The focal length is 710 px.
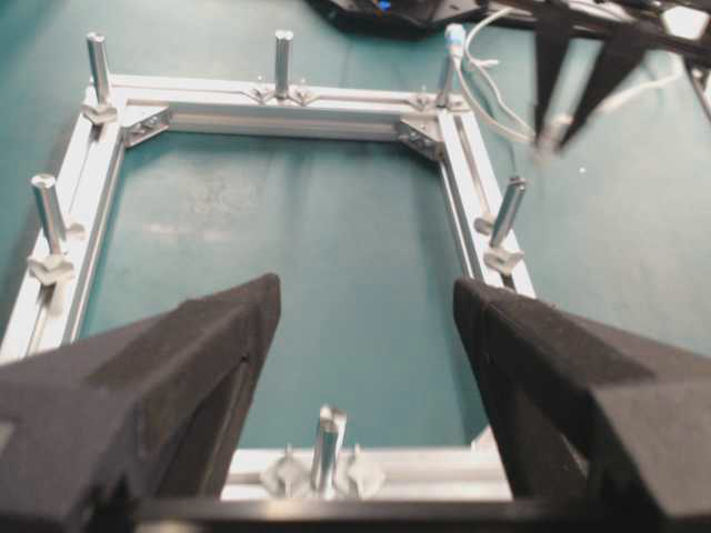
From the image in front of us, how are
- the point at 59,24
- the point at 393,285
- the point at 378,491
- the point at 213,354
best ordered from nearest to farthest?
1. the point at 213,354
2. the point at 378,491
3. the point at 393,285
4. the point at 59,24

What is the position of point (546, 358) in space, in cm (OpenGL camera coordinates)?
(3.1, -1.5, -10.8)

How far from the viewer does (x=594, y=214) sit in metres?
0.552

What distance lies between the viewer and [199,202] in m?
0.512

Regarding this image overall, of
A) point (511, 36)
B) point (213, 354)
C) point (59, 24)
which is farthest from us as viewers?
point (511, 36)

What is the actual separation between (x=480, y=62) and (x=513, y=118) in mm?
95

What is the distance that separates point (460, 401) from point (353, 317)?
3.38 inches

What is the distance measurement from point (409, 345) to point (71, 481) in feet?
1.185

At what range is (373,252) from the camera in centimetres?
49.5

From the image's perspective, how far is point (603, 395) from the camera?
8.9 centimetres

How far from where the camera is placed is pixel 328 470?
1.056 feet

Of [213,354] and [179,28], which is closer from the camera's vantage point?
[213,354]

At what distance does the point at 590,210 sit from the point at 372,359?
24.0cm

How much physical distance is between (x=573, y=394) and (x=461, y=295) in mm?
69

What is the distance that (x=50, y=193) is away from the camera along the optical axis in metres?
0.387

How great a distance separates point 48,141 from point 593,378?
53.0cm

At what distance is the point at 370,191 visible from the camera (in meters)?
0.542

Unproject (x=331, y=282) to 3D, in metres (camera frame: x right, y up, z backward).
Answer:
(-0.008, -0.013, -0.469)

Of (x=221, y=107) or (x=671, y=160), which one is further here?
(x=671, y=160)

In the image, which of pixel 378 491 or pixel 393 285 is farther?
pixel 393 285

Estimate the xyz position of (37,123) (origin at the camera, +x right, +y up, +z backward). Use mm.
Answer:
(-242, 110, -558)

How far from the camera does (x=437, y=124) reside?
1.887 feet

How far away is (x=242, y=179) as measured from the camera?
0.537 metres
